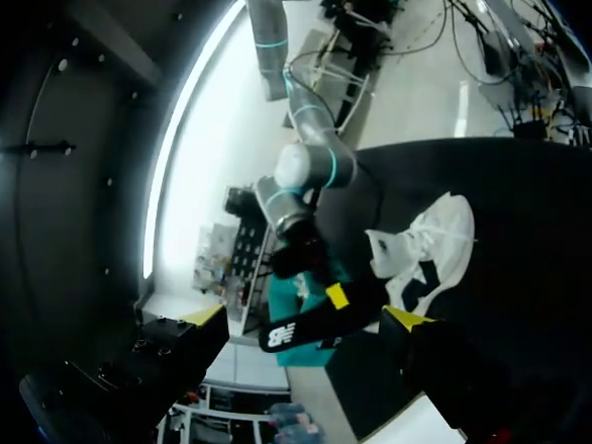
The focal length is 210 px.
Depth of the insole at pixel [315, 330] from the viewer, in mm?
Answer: 318 millimeters.
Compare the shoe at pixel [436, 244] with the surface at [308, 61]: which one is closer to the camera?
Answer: Looks like the shoe at pixel [436, 244].
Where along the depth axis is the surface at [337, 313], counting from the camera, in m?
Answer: The camera is 0.321 meters from the surface at [337, 313].
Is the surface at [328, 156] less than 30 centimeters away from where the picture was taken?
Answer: no
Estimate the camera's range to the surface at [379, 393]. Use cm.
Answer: It's roughly 32.2 centimeters from the lens.
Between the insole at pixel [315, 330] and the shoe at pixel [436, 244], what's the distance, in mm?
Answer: ~236 millimeters
